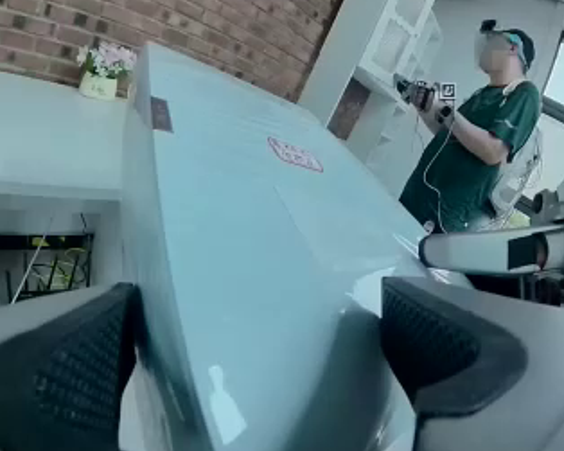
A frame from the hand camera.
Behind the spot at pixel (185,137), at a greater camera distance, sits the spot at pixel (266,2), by 82.6 cm.
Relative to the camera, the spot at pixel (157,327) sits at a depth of 6.7 cm.
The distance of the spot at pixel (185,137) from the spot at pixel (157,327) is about 7.1 cm.
